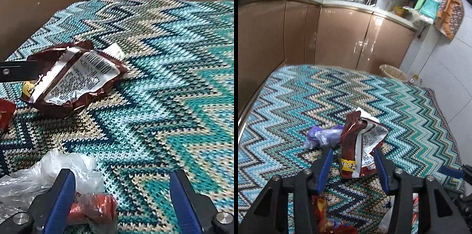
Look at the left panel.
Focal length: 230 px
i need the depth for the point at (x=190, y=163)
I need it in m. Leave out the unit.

0.164

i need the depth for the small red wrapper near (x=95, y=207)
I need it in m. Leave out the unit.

0.124

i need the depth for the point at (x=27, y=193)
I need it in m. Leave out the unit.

0.162

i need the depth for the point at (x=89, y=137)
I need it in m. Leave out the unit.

0.211

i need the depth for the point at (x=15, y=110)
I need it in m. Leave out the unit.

0.280

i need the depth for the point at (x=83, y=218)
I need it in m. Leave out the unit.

0.143

